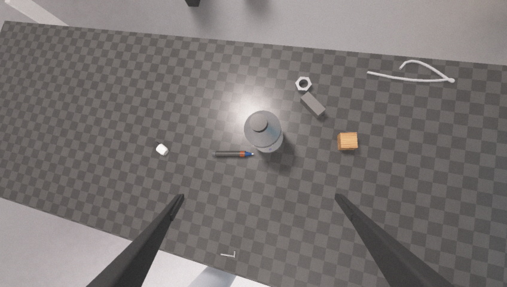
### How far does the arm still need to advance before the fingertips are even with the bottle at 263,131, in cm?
22.6 centimeters.

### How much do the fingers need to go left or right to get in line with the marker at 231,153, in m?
0.048 meters left.

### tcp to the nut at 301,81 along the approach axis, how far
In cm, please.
38.0 centimeters.

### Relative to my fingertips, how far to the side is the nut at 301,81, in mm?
114 millimeters right.

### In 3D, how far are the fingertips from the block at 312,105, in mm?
355 millimeters.

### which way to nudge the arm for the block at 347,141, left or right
Right.

